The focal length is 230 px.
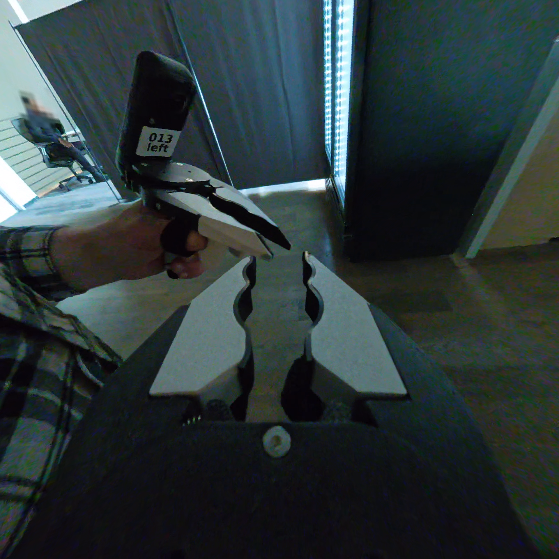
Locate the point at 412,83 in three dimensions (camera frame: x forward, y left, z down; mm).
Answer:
(971, -549, -811)

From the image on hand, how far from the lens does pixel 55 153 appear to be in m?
3.663

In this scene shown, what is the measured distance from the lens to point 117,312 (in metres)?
1.771

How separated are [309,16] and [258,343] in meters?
2.502

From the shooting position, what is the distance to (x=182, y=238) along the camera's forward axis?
0.200 metres

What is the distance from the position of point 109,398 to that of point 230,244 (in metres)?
0.135

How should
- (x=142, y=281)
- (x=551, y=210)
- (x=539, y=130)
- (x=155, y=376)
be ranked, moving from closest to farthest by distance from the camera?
(x=155, y=376) < (x=539, y=130) < (x=551, y=210) < (x=142, y=281)

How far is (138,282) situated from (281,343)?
139.4cm

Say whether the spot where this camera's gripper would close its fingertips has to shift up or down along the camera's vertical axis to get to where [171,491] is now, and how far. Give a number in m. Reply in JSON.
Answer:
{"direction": "down", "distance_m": 0.053}

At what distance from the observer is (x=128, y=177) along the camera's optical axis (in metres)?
0.204

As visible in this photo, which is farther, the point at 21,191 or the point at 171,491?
the point at 21,191

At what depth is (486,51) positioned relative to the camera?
0.894 m

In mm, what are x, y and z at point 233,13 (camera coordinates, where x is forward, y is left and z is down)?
(1843, 365, -2090)

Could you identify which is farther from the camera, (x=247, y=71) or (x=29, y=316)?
(x=247, y=71)

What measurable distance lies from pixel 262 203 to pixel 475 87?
195.0 cm

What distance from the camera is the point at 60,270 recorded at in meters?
0.254

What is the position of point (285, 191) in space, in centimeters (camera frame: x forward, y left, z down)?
(278.4, -7.1, -104.5)

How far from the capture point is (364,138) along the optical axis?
1.125 metres

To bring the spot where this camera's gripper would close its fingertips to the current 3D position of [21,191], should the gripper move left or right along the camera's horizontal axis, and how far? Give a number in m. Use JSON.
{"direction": "left", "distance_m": 4.120}

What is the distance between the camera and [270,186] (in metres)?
2.932

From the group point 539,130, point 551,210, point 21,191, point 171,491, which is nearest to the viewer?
point 171,491

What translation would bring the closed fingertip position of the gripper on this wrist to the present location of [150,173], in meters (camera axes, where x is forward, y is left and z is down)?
(0.052, 0.113, -0.078)

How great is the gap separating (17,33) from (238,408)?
3.851 meters

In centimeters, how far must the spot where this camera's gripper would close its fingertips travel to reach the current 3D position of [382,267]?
168.3

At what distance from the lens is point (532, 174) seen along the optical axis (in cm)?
121.4

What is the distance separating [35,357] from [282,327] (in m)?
1.303

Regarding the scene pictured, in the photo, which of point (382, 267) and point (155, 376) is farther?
point (382, 267)
